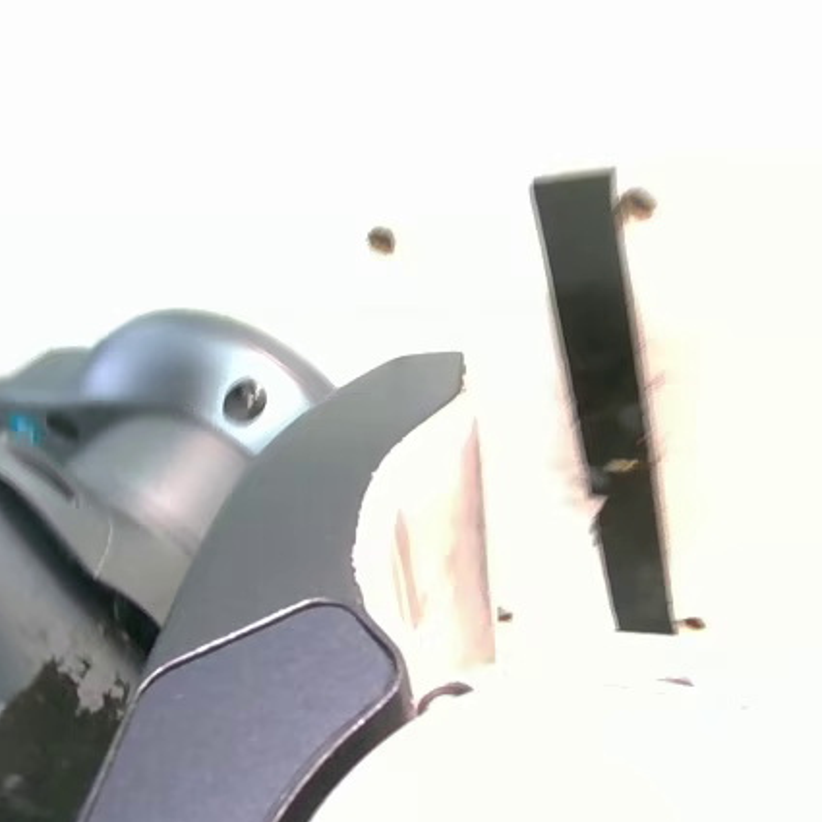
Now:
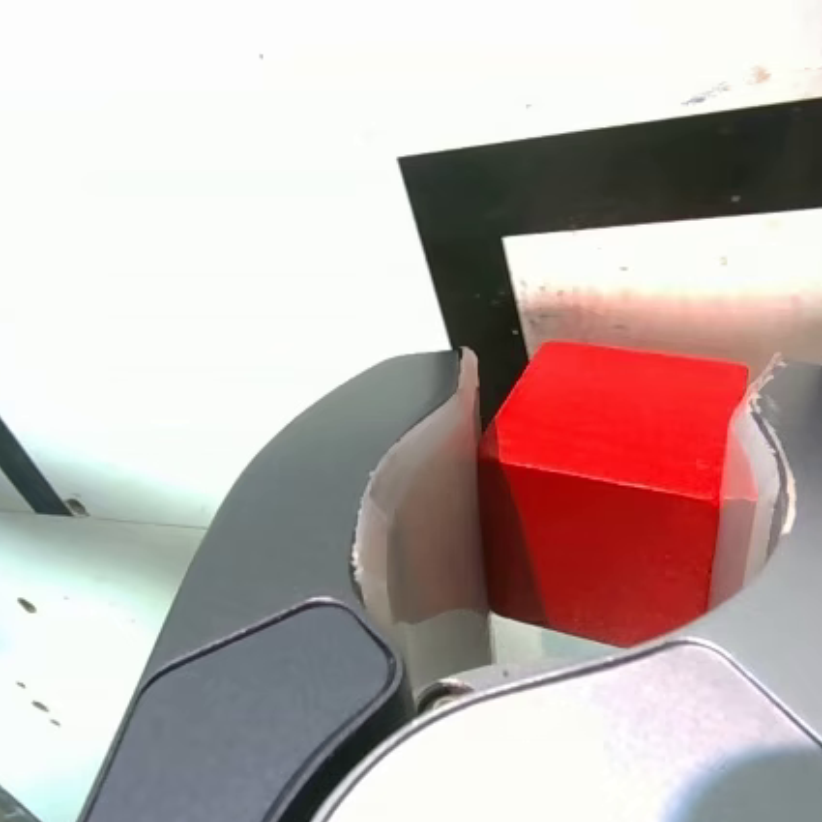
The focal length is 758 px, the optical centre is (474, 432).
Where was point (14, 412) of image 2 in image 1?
[691, 525]
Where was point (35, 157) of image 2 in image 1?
out of view
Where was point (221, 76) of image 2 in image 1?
out of view
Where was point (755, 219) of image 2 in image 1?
out of view
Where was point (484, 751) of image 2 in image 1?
out of view
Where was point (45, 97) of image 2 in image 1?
out of view
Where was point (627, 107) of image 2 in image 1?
out of view
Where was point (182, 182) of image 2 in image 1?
out of view
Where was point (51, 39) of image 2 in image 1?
out of view
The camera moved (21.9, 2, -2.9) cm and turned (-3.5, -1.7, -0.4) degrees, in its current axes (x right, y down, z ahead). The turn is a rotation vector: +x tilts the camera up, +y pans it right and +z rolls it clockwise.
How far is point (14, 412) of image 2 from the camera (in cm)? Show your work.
Same point in image 1: (691, 525)
Lens distortion: small
With the camera's turn undone = (691, 525) rotated by (3.5, 1.7, 0.4) degrees = (714, 481)
Shift in x = 714 - 14 = 700 px
Pixels from centre = 714 - 474 = 240 px
Depth = (focal length * move right - pixels from centre * move ahead) / shift = (758 * 21.9 - 240 * (-2.9)) / 700 = (16600.2 - (-696)) / 700 = 17296.2 / 700 = 24.7 cm
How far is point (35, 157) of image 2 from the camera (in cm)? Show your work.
Same point in image 1: out of view, so can't triangulate
Depth: about 17.6 cm
